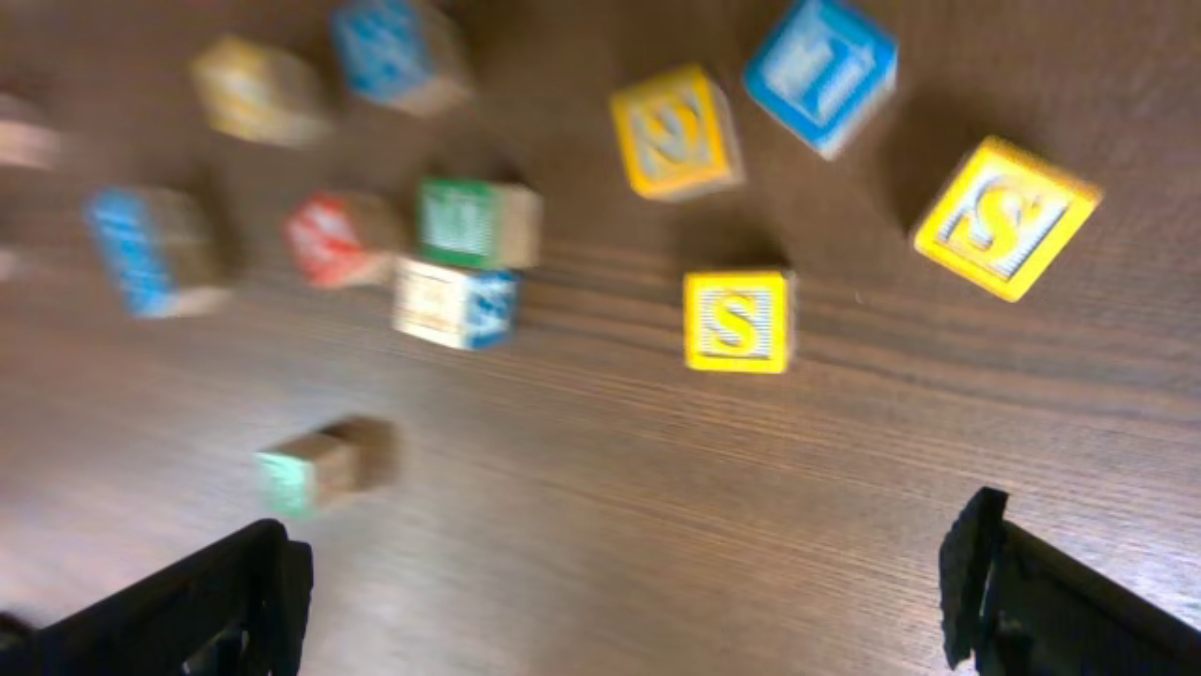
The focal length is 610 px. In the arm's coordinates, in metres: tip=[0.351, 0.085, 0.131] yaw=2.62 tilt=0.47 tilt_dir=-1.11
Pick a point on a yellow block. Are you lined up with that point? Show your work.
Yellow block: at (1010, 209)
Going straight down, the gripper lands at: (747, 368)
Error right in the image ≈ 0.072 m
Error up in the image ≈ 0.056 m
Image right, in the arm's axes = (cos(yaw), sin(yaw)) = (cos(2.62), sin(2.62)) = (-0.867, 0.498)
Image up, in the arm's axes = (-sin(yaw), cos(yaw)) = (-0.498, -0.867)
Move = error right × image right + error up × image up = 0.072 × (-0.867, 0.498) + 0.056 × (-0.498, -0.867) = (-0.090, -0.013) m
New position = tip + move = (0.351, 0.085) + (-0.090, -0.013) = (0.261, 0.072) m
Distance to move = √((-0.090)² + (-0.013)²) = 0.091 m
Lined up (within 0.02 m)? 0.091 ≥ 0.02, so no
